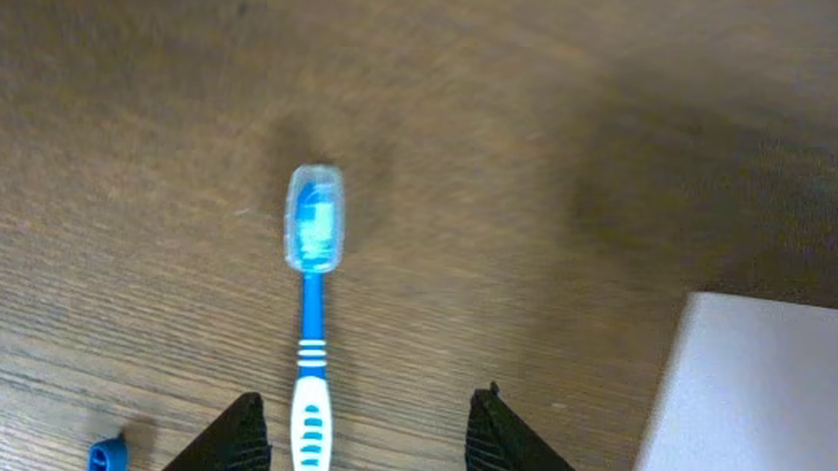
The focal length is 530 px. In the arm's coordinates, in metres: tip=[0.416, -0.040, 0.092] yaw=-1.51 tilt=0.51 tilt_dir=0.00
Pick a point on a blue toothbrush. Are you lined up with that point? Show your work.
Blue toothbrush: at (315, 215)
Going straight down, the gripper lands at: (358, 340)
Error right in the image: about -0.015 m
Error up in the image: about 0.044 m
Image right, in the arm's axes = (cos(yaw), sin(yaw)) = (cos(-1.51), sin(-1.51)) = (0.061, -0.998)
Image up, in the arm's axes = (-sin(yaw), cos(yaw)) = (0.998, 0.061)
Move = error right * image right + error up * image up = -0.015 * (0.061, -0.998) + 0.044 * (0.998, 0.061) = (0.043, 0.018) m
New position = tip + move = (0.416, -0.040) + (0.043, 0.018) = (0.459, -0.022) m
Length of the move = sqrt(0.043^2 + 0.018^2) = 0.047 m
Lined up (within 0.02 m)? 0.047 >= 0.02, so no
